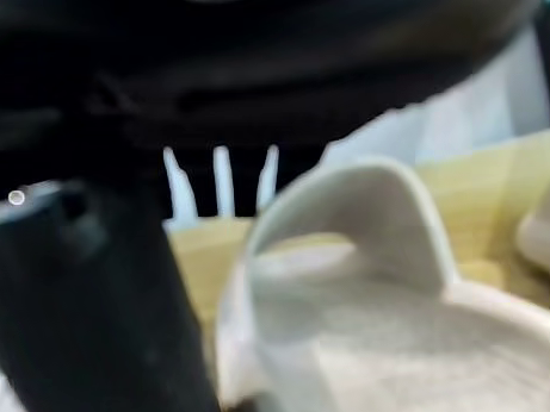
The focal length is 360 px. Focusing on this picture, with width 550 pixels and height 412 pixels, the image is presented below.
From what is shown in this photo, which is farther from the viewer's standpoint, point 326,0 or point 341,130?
point 341,130

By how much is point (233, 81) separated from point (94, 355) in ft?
0.156

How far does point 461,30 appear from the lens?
5.0 cm

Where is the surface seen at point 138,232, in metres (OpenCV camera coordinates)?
(-0.024, 0.005, 0.060)

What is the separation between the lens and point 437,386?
0.123 meters

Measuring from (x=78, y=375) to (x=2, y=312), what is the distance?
15mm

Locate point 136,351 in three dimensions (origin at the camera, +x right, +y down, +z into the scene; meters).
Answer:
(-0.024, 0.025, 0.059)

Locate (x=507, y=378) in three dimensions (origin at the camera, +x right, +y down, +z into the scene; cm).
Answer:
(7.2, 5.4, 11.6)

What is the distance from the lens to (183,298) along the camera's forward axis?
0.071 m

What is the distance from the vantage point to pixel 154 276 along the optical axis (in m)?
0.063

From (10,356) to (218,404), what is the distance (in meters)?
0.051

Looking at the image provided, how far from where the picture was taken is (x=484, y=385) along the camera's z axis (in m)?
0.119

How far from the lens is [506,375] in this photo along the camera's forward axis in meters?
0.118

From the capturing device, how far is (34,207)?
46 millimetres

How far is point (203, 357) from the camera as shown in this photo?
76mm

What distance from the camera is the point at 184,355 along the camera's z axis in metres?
0.067

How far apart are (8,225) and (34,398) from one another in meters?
0.030

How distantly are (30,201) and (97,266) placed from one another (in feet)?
0.044

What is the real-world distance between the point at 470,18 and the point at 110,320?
0.218ft
